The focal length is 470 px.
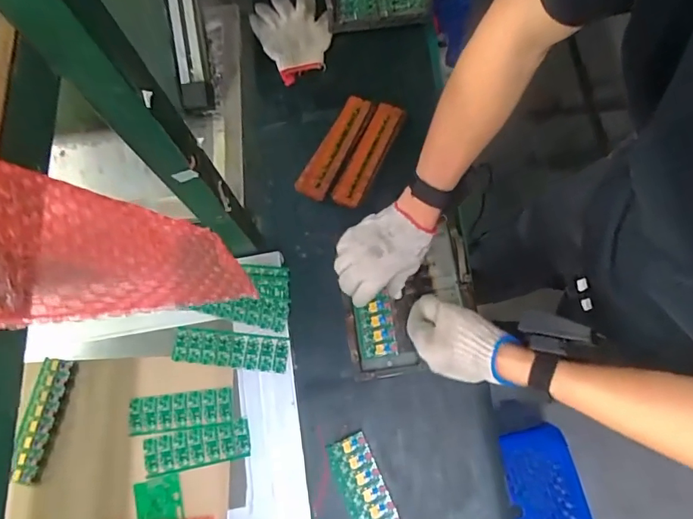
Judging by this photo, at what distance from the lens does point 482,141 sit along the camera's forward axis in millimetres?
494

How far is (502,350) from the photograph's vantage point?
1.552 feet

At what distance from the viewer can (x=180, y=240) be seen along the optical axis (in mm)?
364

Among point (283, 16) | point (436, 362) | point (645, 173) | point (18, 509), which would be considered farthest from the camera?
point (283, 16)

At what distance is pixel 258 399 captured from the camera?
621 mm

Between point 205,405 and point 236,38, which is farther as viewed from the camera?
point 236,38

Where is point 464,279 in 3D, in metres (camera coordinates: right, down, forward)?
(0.164, 0.028, 0.654)

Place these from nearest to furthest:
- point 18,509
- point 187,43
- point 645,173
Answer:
point 645,173 → point 18,509 → point 187,43

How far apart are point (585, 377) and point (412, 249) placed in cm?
24.0

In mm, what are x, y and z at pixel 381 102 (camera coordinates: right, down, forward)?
(59, -261, 777)

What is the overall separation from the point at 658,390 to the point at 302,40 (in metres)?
0.71

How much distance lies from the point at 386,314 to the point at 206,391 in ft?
0.87

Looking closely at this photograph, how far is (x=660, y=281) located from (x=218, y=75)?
2.318 ft

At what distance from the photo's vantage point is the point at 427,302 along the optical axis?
546 millimetres

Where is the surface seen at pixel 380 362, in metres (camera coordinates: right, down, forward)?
(0.047, 0.141, 0.638)

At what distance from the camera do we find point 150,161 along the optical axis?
0.43 meters

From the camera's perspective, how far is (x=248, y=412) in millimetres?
617

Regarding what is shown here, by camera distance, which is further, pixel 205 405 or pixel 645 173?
pixel 205 405

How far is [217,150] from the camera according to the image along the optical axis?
77.8cm

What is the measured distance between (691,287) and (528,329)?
14.1 cm

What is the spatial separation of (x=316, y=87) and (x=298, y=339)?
0.43m

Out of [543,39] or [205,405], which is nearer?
[543,39]

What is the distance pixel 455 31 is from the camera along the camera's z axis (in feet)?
3.42
